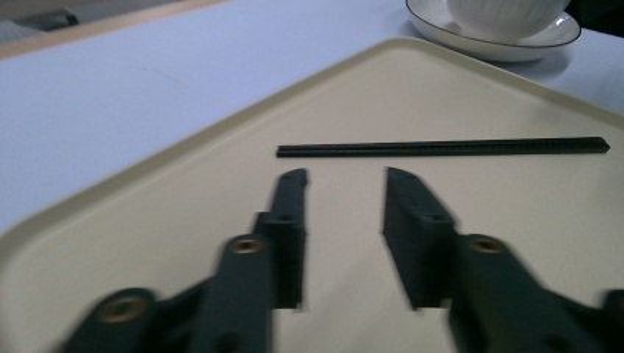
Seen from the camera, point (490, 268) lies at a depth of 63 mm.
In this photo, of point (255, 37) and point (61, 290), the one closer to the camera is point (61, 290).
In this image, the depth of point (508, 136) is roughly 240 mm.
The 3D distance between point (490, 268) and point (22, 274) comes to 200 mm.
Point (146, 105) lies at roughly 253 mm from the camera.
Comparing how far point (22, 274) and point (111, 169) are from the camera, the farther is point (111, 169).
